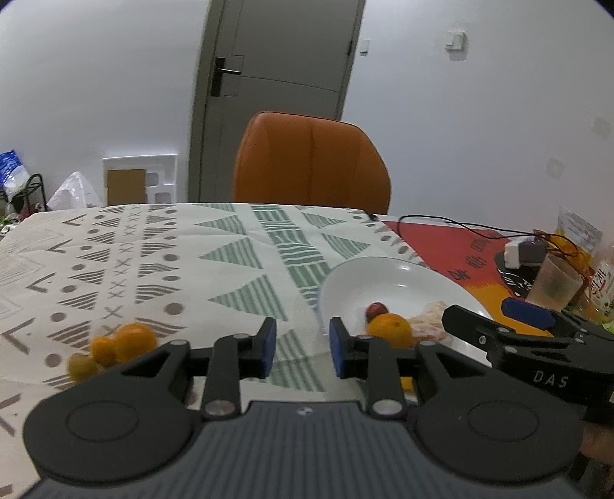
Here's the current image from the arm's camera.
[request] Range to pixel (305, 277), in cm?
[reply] 33.7 cm
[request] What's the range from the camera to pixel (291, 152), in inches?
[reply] 28.4 in
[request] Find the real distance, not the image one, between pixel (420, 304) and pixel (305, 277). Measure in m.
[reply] 0.141 m
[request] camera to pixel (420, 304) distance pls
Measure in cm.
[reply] 31.7 cm
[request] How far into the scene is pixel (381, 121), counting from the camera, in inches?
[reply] 50.1 in
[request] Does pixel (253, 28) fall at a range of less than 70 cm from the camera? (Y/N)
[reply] N
